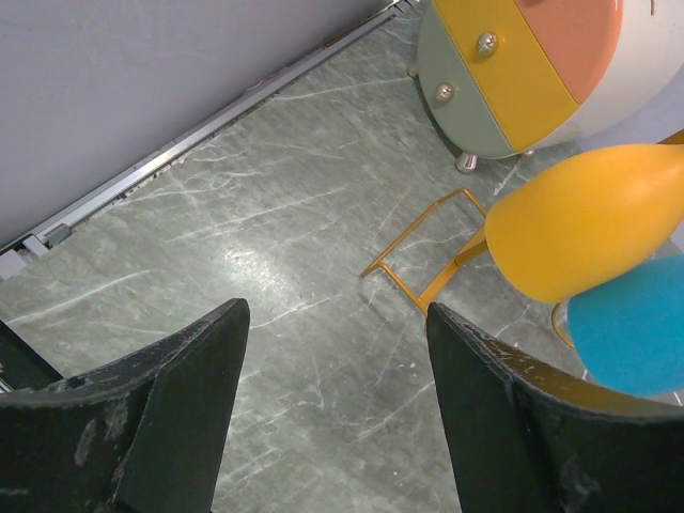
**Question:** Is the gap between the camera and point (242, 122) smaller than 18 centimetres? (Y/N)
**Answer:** N.

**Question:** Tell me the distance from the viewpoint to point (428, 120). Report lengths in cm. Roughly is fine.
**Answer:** 56 centimetres.

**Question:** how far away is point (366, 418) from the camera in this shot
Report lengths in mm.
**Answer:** 390 millimetres.

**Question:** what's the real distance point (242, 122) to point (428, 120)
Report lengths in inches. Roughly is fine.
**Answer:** 10 inches.

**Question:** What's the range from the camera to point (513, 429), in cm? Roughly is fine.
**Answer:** 8 centimetres.

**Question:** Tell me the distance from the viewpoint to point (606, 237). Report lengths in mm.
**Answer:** 229 millimetres.

